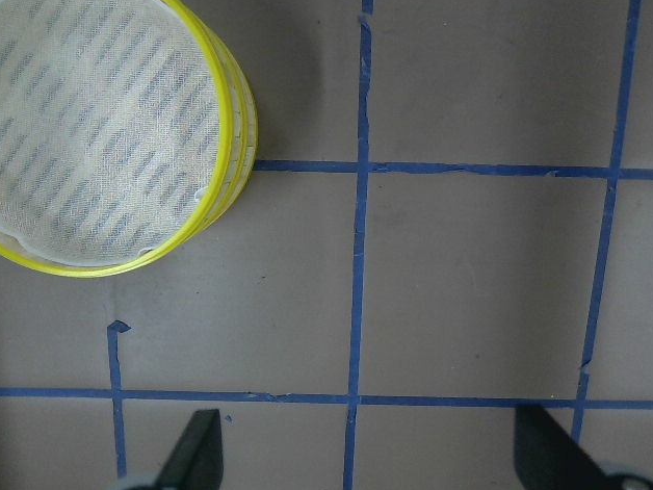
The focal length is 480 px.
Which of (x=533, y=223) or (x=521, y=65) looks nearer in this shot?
(x=521, y=65)

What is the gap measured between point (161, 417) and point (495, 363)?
0.352 meters

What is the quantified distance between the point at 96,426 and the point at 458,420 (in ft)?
1.254

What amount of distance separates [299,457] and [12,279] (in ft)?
1.134

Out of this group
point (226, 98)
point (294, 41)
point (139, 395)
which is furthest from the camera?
point (139, 395)

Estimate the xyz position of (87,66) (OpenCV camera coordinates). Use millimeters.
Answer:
(-175, -131, 354)

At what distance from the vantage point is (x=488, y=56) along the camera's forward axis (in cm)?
43.3

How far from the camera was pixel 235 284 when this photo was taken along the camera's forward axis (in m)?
0.479

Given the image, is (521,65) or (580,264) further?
(580,264)

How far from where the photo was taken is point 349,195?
46.0 centimetres

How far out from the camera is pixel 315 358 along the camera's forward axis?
49.4 centimetres

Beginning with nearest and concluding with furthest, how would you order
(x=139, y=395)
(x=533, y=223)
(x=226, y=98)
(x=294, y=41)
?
(x=226, y=98) → (x=294, y=41) → (x=533, y=223) → (x=139, y=395)

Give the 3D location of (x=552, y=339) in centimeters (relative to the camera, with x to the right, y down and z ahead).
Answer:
(22.8, 9.6, 48.7)

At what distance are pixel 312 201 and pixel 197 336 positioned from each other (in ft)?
0.595

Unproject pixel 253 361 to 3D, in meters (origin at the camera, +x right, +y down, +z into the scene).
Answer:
(-0.075, 0.119, 0.496)

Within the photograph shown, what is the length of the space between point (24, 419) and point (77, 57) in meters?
0.387

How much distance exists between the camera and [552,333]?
0.486 meters

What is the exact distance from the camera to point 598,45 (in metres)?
0.430

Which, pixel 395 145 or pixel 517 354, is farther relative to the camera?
pixel 517 354

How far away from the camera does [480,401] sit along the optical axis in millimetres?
501

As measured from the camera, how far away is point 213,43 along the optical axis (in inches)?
13.29

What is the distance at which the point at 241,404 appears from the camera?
0.505m

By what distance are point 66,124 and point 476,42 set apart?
13.75 inches
